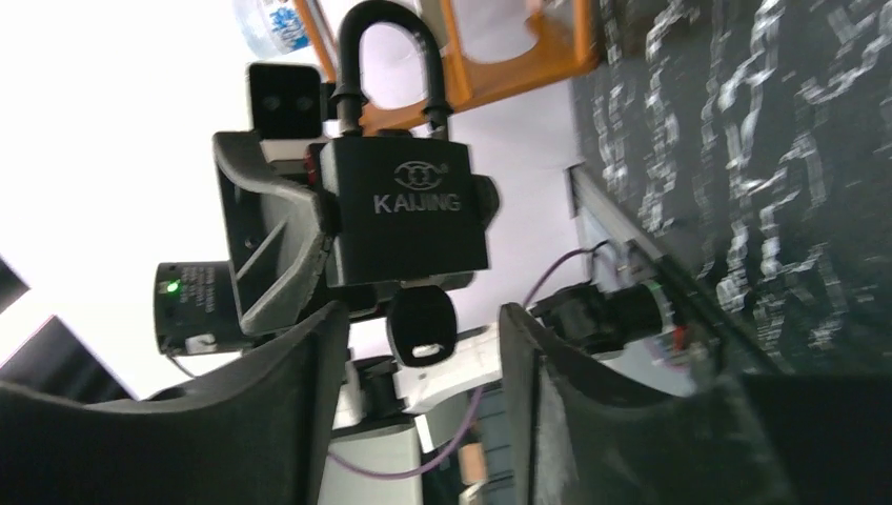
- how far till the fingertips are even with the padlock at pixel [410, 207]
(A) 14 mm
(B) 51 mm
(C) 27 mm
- C
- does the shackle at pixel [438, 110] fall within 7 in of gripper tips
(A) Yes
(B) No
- A
